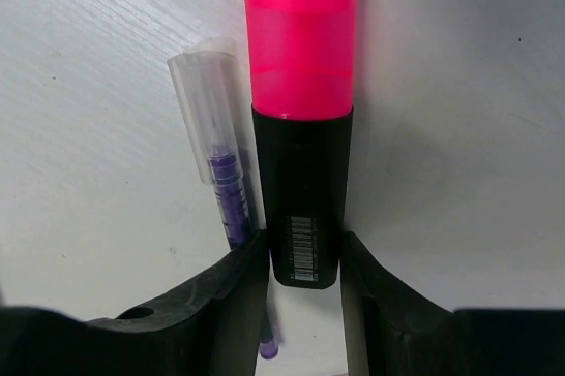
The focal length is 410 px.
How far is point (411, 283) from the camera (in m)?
0.159
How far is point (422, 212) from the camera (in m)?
0.138
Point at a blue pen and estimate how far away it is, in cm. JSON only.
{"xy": [203, 70], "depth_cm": 11.5}
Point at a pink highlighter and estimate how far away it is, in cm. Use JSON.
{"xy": [300, 11], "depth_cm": 8.9}
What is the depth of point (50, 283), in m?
0.186
